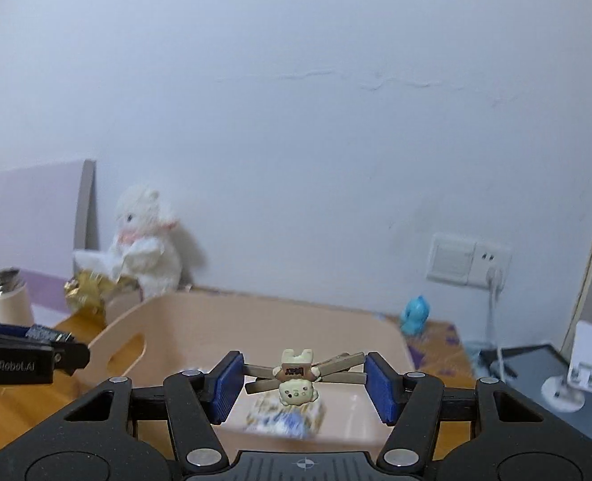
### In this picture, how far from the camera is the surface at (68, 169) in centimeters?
roughly 69.6cm

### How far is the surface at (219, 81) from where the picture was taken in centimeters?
roughly 62.8cm

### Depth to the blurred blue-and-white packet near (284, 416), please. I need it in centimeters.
roughly 31.7cm

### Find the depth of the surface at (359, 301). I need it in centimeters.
roughly 67.6cm

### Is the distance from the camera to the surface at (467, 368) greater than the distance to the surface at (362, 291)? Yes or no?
no

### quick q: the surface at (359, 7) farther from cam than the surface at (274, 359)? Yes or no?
yes

